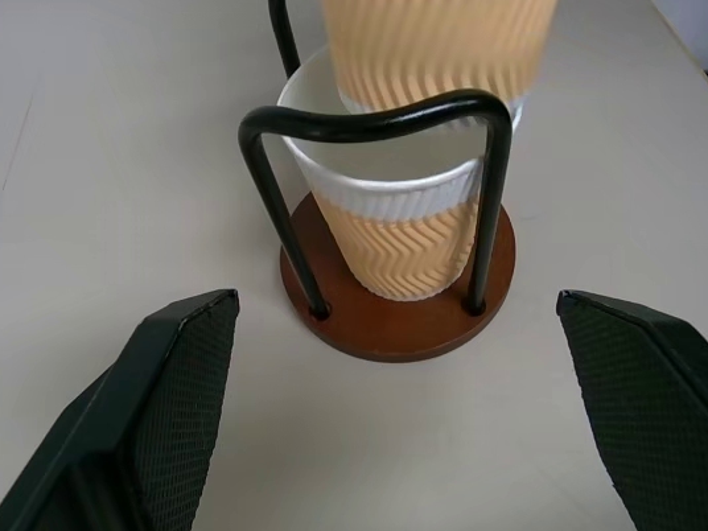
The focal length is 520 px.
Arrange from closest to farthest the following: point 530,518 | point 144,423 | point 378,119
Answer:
point 144,423 < point 378,119 < point 530,518

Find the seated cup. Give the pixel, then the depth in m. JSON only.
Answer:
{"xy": [400, 218], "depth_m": 0.152}

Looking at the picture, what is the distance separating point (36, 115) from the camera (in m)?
0.326

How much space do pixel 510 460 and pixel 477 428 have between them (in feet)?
0.052

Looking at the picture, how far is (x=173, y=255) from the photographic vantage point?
25.1cm

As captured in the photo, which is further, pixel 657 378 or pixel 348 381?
pixel 348 381

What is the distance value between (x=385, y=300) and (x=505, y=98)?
0.100 m

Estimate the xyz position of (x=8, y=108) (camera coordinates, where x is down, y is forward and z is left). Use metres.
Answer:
(-0.103, 0.334, 0.227)

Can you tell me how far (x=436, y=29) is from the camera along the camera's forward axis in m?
0.112

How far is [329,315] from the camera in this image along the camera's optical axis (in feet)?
0.692

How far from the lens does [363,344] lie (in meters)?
0.204

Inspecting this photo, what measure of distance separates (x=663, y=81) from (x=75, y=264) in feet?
1.031

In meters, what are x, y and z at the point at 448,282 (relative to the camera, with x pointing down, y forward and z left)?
(0.007, 0.204, -0.037)

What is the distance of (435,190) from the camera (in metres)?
0.142

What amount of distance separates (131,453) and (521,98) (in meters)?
0.125

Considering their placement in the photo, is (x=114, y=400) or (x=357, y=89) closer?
(x=114, y=400)

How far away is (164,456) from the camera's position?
68 millimetres

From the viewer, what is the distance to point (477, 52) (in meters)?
0.117
